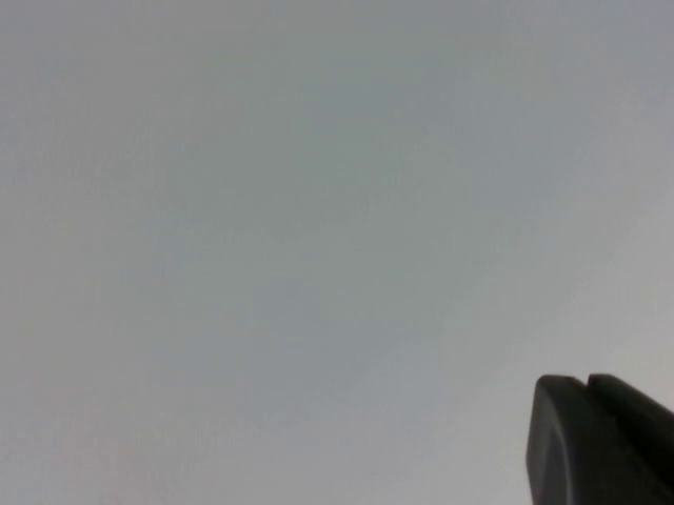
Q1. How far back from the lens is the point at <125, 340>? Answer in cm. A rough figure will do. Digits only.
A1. 42

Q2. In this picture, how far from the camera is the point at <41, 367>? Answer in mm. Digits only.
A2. 423

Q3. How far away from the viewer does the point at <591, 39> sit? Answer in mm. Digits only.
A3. 395

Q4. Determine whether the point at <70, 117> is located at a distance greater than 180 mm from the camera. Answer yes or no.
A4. yes

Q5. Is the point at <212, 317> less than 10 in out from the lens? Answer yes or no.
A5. no

